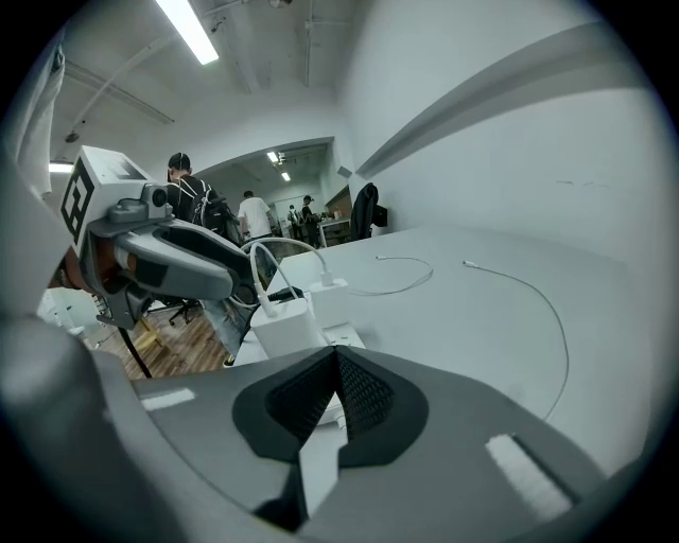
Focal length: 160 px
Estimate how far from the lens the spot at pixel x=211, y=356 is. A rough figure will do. 115 centimeters
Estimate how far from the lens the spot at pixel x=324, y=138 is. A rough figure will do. 220 centimeters
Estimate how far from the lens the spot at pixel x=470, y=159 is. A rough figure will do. 67 centimeters
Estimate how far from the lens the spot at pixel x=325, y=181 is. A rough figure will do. 463 centimeters
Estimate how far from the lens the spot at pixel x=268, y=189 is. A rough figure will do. 463 centimeters
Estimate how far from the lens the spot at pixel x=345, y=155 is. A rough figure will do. 229 centimeters
